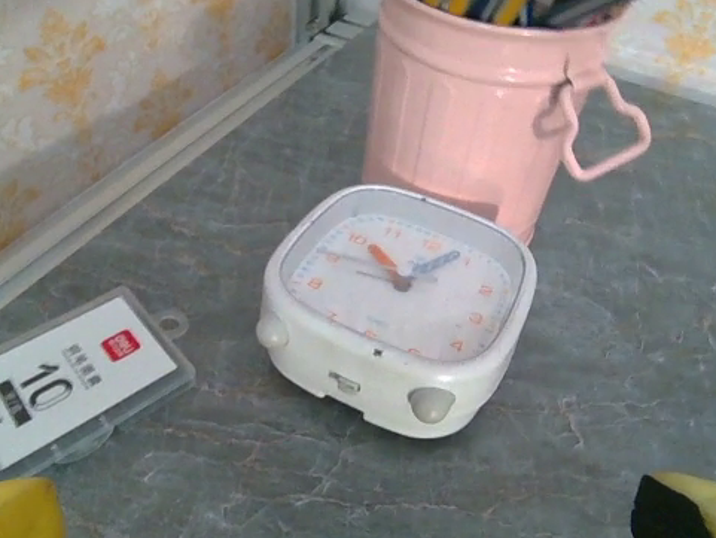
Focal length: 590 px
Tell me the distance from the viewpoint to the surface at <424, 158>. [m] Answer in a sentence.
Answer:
Seen from the camera, the surface at <424, 158> lies at a depth of 0.245 m.
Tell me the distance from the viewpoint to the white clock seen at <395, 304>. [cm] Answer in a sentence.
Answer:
The camera sees the white clock seen at <395, 304> at a depth of 20.7 cm.
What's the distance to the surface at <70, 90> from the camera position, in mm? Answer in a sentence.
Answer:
The surface at <70, 90> lies at roughly 331 mm from the camera.
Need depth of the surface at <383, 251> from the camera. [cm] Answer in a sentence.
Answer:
The surface at <383, 251> lies at roughly 23.0 cm from the camera.
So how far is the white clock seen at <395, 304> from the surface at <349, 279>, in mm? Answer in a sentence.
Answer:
The straight-line distance between the white clock seen at <395, 304> and the surface at <349, 279> is 21 mm.
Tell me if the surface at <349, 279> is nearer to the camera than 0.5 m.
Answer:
Yes
